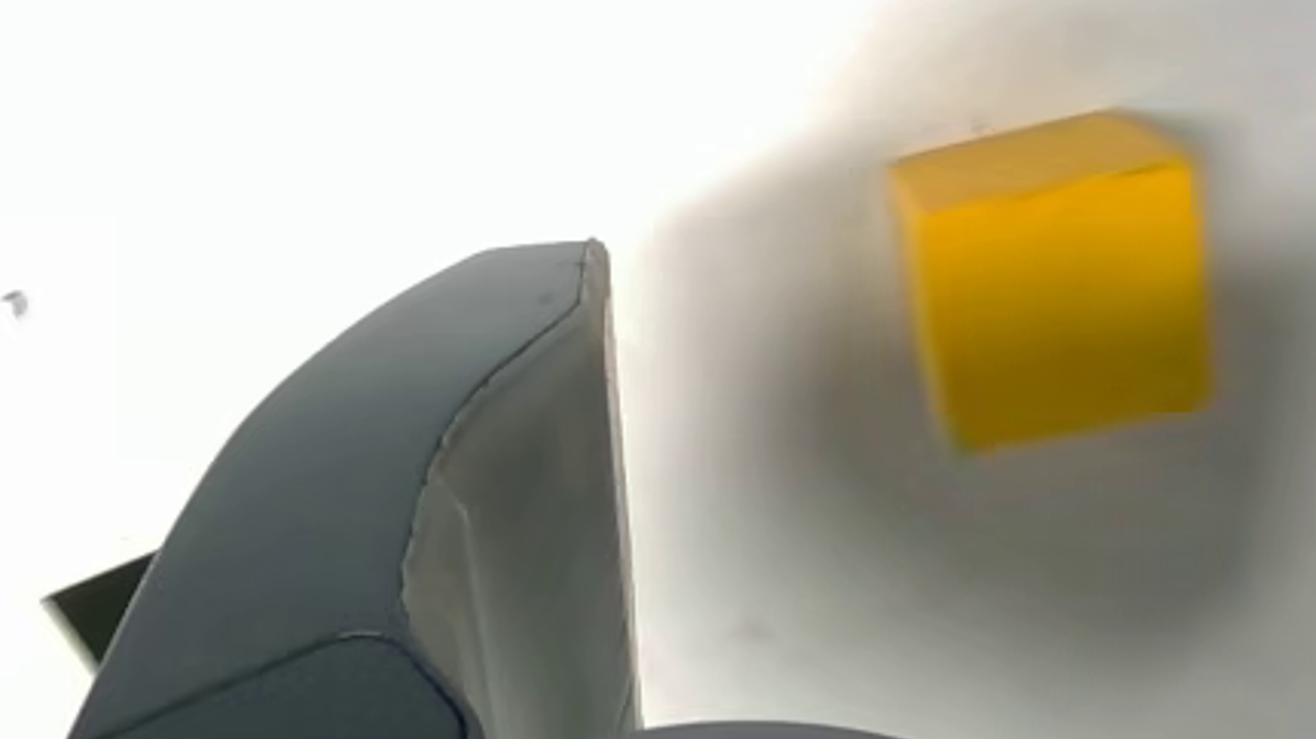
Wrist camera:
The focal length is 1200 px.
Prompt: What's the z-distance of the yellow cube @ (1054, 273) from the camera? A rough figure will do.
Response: It's 7 in away.

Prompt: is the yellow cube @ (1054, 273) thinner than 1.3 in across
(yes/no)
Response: No.

